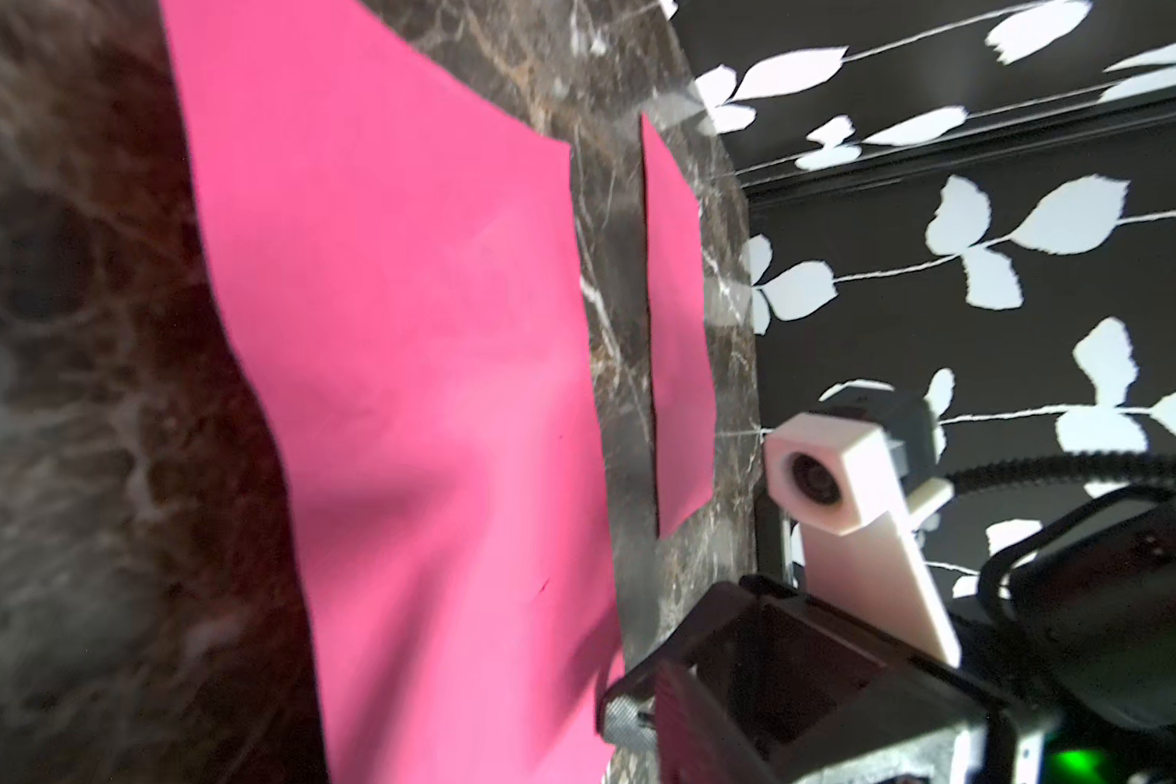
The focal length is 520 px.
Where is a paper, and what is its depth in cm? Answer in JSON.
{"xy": [672, 208], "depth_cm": 32.7}
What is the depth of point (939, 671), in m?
0.157
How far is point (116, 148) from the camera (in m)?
0.065
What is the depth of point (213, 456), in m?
0.073
